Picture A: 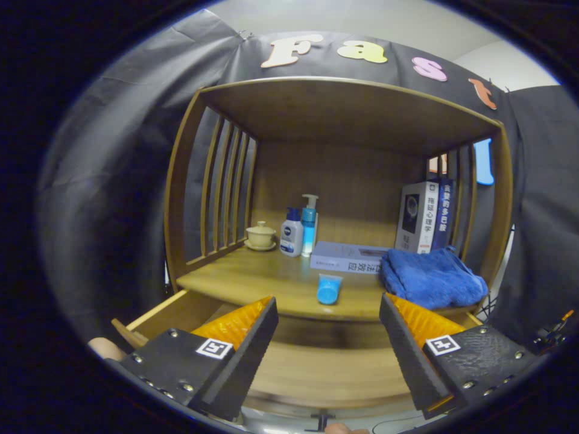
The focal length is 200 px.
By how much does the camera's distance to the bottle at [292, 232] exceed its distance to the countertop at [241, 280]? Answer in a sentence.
How much farther the bottle at [292, 232] is than the countertop at [241, 280] from the camera: 15.2 cm.
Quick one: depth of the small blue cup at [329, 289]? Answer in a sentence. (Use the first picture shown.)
The picture puts the small blue cup at [329, 289] at a depth of 25.8 cm.
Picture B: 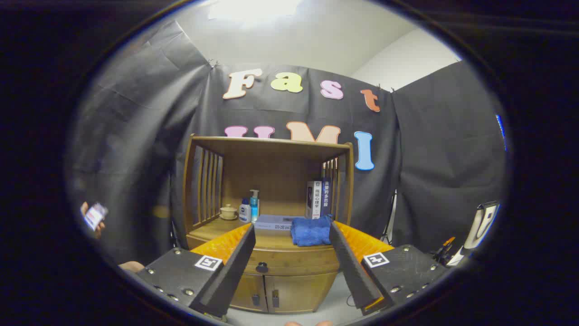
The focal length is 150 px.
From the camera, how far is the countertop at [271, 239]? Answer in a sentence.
The distance from the camera to the countertop at [271, 239] is 47.1 cm.
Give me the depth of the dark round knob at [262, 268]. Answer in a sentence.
From where the picture was taken, the dark round knob at [262, 268] is about 36.2 cm away.
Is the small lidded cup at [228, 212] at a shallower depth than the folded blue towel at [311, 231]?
no
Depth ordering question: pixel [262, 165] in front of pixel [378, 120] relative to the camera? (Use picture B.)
yes
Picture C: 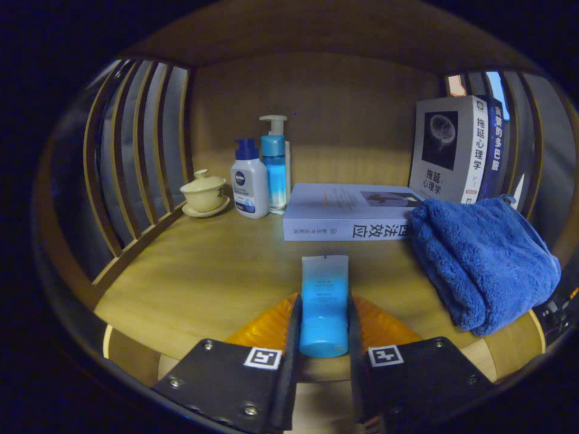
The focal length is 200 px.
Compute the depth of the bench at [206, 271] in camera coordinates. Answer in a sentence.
In this image, the depth of the bench at [206, 271] is roughly 19.4 cm.
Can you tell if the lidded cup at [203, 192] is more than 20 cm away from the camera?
yes
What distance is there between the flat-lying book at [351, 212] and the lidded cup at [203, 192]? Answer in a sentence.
The flat-lying book at [351, 212] and the lidded cup at [203, 192] sit about 22.4 cm from each other.
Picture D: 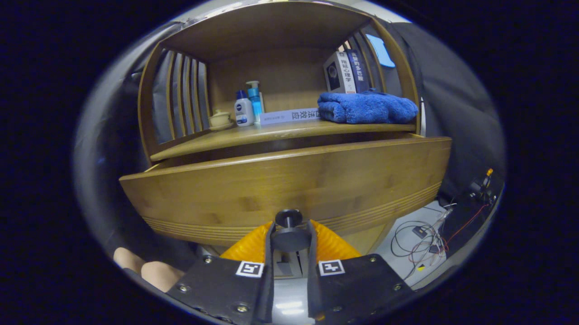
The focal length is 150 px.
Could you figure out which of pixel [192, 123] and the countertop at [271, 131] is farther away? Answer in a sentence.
Between pixel [192, 123] and the countertop at [271, 131], the one lying at greater depth is pixel [192, 123].
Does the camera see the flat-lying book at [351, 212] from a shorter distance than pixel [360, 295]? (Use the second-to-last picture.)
no
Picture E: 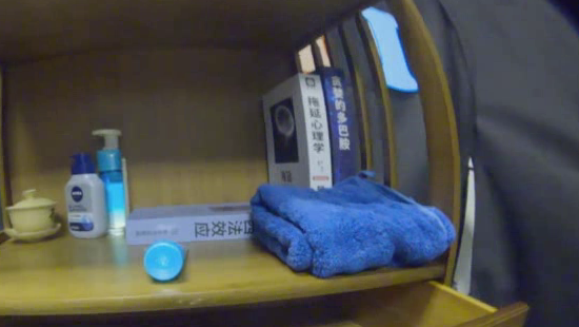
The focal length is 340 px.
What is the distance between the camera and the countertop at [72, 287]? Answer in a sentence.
As far as I can tell, the countertop at [72, 287] is 20.8 cm from the camera.
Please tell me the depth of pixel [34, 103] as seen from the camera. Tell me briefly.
The distance between the lens and pixel [34, 103] is 47.1 cm.
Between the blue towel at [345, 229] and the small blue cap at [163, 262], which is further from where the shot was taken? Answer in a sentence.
Of the two, the small blue cap at [163, 262] and the blue towel at [345, 229], the farther is the blue towel.
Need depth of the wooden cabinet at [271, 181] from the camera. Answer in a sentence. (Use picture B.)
From the lens, the wooden cabinet at [271, 181] is about 76.4 cm away.
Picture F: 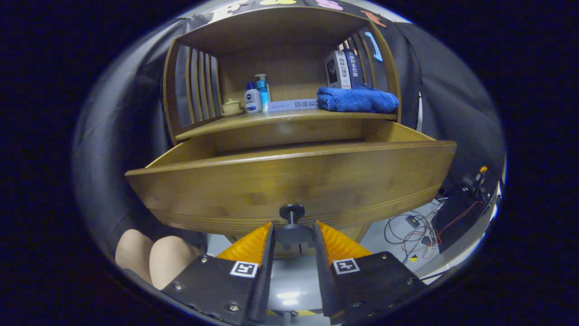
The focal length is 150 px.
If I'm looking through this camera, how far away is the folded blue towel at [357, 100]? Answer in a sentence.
The estimated depth of the folded blue towel at [357, 100] from the camera is 24.6 cm.
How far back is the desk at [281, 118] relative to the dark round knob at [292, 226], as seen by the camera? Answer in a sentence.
In this image, the desk at [281, 118] is behind the dark round knob at [292, 226] by roughly 14.3 cm.
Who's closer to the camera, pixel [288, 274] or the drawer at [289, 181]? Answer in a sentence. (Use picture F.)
Comparing how far pixel [288, 274] and the drawer at [289, 181] are from the camera, the nearer is the drawer at [289, 181].
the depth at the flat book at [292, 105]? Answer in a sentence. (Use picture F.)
Looking through the camera, the flat book at [292, 105] is about 41.6 cm away.
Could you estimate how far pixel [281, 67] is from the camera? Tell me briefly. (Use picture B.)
The scene depth at pixel [281, 67] is 99.3 cm.
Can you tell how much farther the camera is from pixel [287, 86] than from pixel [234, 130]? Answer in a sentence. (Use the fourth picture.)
With pixel [234, 130] set to zero depth, pixel [287, 86] sits at 14.5 cm.
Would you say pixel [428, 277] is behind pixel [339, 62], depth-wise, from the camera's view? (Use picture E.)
no
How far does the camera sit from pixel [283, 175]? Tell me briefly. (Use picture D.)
The distance from the camera to pixel [283, 175] is 12.7 cm.
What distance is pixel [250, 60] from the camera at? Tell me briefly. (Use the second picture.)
The distance from the camera to pixel [250, 60] is 113.6 cm.
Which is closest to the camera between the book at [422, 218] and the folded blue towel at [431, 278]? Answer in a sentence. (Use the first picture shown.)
Of the book at [422, 218] and the folded blue towel at [431, 278], the shallower in depth is the folded blue towel.
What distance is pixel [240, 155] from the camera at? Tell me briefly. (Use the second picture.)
From the lens, pixel [240, 155] is about 70.5 cm away.
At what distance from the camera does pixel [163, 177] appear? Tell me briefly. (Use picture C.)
The picture puts pixel [163, 177] at a depth of 27.4 cm.
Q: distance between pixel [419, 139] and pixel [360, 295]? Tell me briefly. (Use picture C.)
Between pixel [419, 139] and pixel [360, 295], the distance is 33.7 cm.
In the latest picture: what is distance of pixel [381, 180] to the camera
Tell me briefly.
The depth of pixel [381, 180] is 14.8 cm.
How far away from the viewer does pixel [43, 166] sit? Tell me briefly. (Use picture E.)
The distance from the camera to pixel [43, 166] is 46.6 cm.
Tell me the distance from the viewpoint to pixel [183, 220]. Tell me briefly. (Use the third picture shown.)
The scene depth at pixel [183, 220] is 31.9 cm.
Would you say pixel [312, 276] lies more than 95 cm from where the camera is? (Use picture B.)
no
